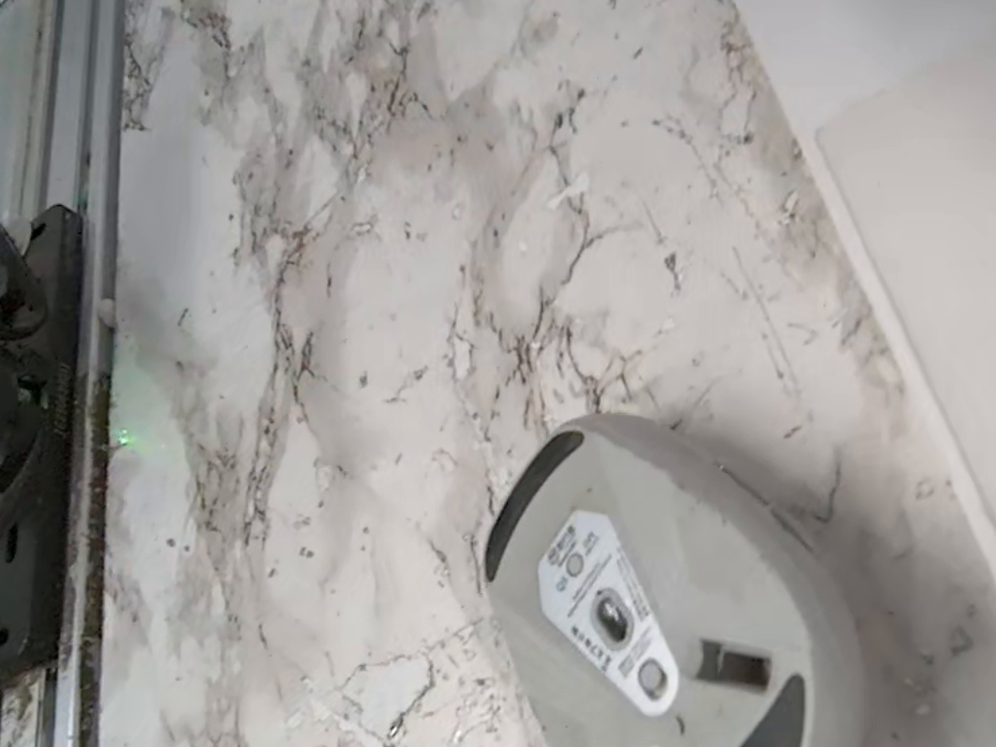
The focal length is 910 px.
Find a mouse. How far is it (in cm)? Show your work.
Location: (688, 665)
Edge pixels: (537, 719), (831, 589)
Apparent size = √((831 − 537)² + (719 − 589)²) = 321 px
Real size ≈ 6.1 cm
Distance = focal length × real size / apparent size = 910 × 6.1 / 321 = 17.3 cm
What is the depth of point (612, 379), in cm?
24.6
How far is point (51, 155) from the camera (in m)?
0.436
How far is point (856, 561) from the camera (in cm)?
20.1
